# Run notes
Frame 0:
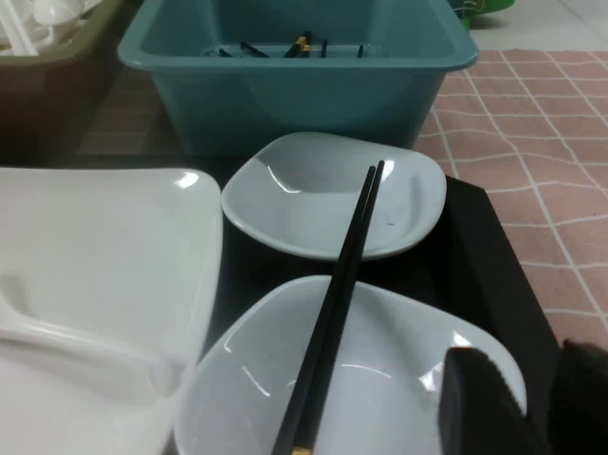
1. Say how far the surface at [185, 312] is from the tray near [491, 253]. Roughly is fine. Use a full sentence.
The estimated distance from the tray near [491, 253] to the surface at [185, 312] is 169 mm.
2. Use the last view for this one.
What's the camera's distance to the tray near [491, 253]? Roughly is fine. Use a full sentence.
In camera coordinates, the tray near [491, 253] has a depth of 314 mm.
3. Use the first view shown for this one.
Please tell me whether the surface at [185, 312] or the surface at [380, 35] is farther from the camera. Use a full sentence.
Measured from the camera, the farther of the surface at [185, 312] and the surface at [380, 35] is the surface at [380, 35].
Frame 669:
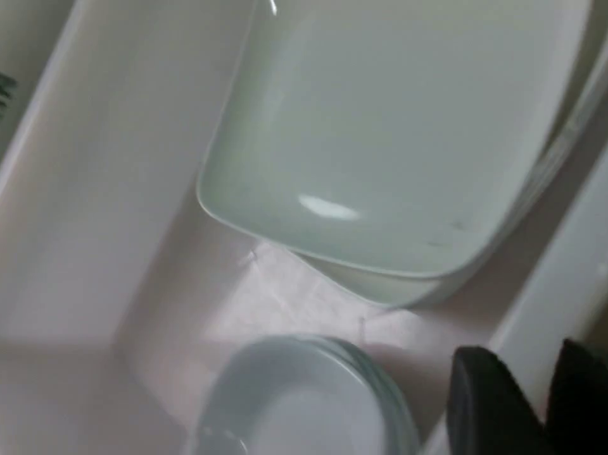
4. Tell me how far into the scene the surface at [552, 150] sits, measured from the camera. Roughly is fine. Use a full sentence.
Looking through the camera, the surface at [552, 150] is about 274 mm away.
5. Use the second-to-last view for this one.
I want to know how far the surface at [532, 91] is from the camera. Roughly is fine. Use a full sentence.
The photo places the surface at [532, 91] at a depth of 544 mm.
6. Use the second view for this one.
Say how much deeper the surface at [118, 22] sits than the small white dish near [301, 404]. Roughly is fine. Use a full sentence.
Compared with the small white dish near [301, 404], the surface at [118, 22] is farther from the lens by 88 mm.
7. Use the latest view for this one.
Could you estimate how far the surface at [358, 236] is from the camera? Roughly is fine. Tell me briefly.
The surface at [358, 236] sits 357 mm from the camera.
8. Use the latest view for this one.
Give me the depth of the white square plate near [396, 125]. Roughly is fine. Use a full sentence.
The range from the camera to the white square plate near [396, 125] is 360 mm.
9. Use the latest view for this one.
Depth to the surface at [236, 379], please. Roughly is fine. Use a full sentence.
The surface at [236, 379] appears at a camera distance of 335 mm.
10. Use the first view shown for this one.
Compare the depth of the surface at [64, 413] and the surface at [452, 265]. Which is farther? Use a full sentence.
Of the surface at [64, 413] and the surface at [452, 265], the one sitting further away is the surface at [452, 265].
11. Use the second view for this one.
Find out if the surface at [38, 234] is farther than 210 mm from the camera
yes
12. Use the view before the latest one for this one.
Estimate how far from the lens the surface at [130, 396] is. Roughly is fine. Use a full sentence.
The z-distance from the camera to the surface at [130, 396] is 266 mm.
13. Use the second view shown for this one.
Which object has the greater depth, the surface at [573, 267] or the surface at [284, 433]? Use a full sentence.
Of the surface at [573, 267] and the surface at [284, 433], the more distant from the viewpoint is the surface at [284, 433].
